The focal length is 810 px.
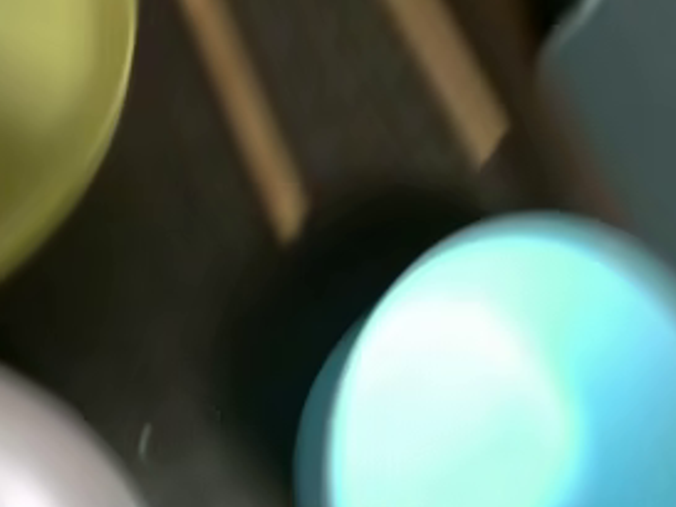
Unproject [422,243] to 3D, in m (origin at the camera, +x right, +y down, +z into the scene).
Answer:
(0.024, -0.003, 0.259)

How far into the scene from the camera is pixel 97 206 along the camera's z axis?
0.21 meters

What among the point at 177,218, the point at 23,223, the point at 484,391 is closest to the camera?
the point at 23,223

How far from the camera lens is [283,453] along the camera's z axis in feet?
0.73

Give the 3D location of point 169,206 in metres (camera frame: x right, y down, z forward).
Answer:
(-0.048, -0.013, 0.225)

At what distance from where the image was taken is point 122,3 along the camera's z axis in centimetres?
20.9

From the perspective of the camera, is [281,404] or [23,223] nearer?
[23,223]

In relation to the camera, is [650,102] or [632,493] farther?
[650,102]

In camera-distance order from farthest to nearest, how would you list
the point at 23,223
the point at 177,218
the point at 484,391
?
the point at 484,391 > the point at 177,218 > the point at 23,223

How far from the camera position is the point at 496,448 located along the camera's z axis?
249 mm

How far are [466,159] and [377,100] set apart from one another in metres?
0.04

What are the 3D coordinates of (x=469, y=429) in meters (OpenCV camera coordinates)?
(0.037, 0.052, 0.246)

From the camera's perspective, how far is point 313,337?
0.23 meters

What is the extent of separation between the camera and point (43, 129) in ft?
0.68

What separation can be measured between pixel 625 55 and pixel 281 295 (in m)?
0.13

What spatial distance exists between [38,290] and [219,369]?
0.05 m

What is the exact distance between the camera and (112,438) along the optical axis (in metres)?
0.20

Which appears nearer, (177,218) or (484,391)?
(177,218)

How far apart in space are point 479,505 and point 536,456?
2.4 centimetres

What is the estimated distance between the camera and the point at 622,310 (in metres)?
0.23

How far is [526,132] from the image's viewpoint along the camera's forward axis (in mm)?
284

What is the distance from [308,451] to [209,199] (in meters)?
0.08

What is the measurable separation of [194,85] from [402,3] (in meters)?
0.08
